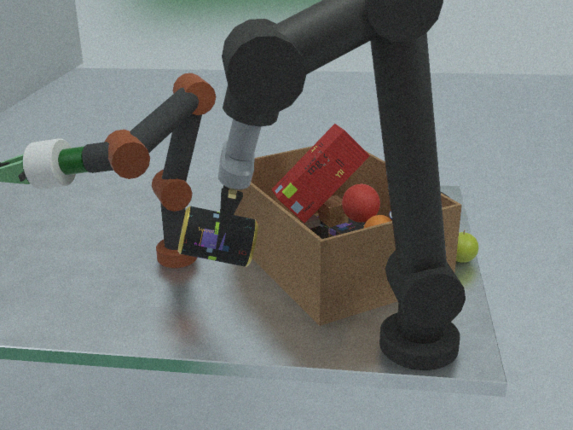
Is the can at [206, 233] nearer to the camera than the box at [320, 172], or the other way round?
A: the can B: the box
A
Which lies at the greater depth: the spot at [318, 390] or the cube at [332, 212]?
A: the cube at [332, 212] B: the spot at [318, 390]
B
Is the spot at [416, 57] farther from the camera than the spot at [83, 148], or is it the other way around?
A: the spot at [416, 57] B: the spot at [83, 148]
B
